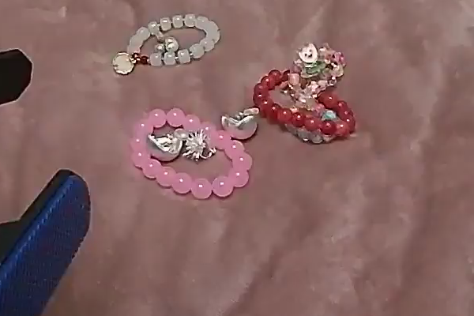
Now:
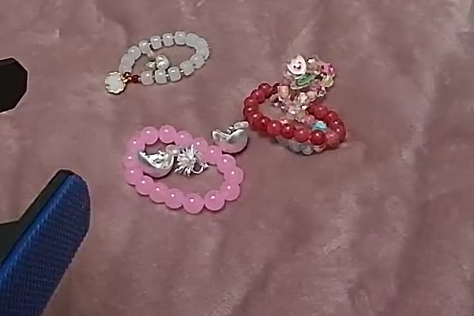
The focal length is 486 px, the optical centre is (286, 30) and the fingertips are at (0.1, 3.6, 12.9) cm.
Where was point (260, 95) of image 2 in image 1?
[270, 81]
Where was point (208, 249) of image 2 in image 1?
[215, 234]
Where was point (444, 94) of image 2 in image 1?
[452, 87]
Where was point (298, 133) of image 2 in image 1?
[308, 121]
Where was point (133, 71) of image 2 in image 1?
[142, 52]
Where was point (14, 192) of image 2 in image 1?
[17, 172]
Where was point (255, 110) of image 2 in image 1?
[266, 97]
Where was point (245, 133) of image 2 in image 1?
[255, 119]
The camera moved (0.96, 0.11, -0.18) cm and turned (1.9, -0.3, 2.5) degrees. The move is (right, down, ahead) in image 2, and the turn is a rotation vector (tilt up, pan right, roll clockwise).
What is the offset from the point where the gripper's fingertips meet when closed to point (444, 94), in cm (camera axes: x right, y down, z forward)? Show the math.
Same point in image 1: (452, 87)
Lens distortion: too large to triangulate
Depth ≈ 32.3 cm
Right of the camera ≈ 11.0 cm
Down from the camera ≈ 4.4 cm
Offset = (right, down, depth) − fingertips = (11.0, 4.4, 32.3) − (0.1, 3.6, 12.9) = (10.9, 0.8, 19.4) cm
Between the fingers? no
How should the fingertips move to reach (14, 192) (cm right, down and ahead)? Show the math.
Same point in image 1: (17, 172)
Lens distortion: too large to triangulate
Depth ≈ 25.8 cm
Right of the camera ≈ -17.0 cm
Down from the camera ≈ 10.2 cm
Offset = (right, down, depth) − fingertips = (-17.0, 10.2, 25.8) − (0.1, 3.6, 12.9) = (-17.1, 6.6, 12.9) cm
Between the fingers? no
